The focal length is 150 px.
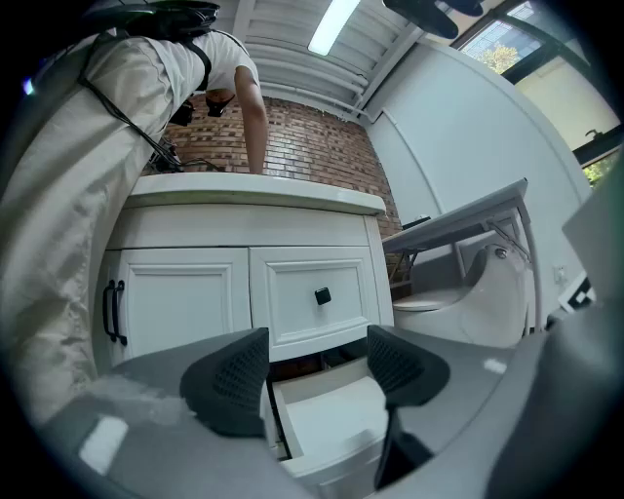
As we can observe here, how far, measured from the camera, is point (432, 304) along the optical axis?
46.1 centimetres

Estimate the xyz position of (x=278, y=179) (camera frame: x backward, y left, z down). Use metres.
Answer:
(-0.293, 0.077, -0.151)

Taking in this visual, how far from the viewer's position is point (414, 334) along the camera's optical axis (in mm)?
63

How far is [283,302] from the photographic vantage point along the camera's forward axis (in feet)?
0.891

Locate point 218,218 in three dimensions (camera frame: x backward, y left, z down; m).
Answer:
(-0.266, 0.195, -0.064)

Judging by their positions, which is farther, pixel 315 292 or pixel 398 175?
pixel 398 175

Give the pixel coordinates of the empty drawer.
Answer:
[327,418]

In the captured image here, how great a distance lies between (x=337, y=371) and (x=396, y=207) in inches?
54.06

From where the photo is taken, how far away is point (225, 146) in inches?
32.59

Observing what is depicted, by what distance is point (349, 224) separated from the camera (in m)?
0.374

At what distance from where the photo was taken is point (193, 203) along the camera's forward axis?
251mm

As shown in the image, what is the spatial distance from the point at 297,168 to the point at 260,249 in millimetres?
905

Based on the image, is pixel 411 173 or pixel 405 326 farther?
pixel 411 173

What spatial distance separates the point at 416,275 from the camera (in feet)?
3.372

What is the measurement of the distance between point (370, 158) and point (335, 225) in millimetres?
1407

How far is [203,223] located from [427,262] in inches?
51.00

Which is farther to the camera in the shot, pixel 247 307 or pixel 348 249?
pixel 348 249

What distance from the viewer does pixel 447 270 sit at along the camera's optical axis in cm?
81.8
